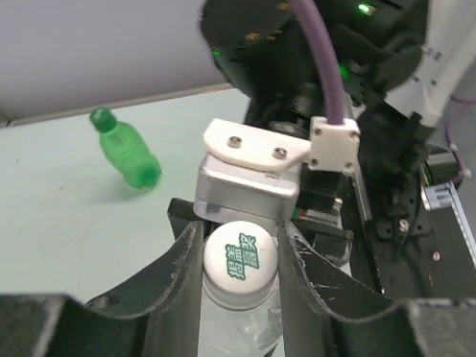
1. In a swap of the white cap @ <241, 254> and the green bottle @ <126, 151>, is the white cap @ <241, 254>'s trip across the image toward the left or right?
Left.
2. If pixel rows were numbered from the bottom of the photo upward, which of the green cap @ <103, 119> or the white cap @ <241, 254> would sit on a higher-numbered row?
The green cap.
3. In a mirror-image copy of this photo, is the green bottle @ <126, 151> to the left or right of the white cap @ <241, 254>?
Right.
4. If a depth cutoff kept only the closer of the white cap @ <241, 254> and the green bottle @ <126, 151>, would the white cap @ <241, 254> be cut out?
No.
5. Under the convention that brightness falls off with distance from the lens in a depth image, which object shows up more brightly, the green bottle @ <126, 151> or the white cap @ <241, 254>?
The white cap.
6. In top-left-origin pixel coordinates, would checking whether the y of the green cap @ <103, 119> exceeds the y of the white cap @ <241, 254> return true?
No.
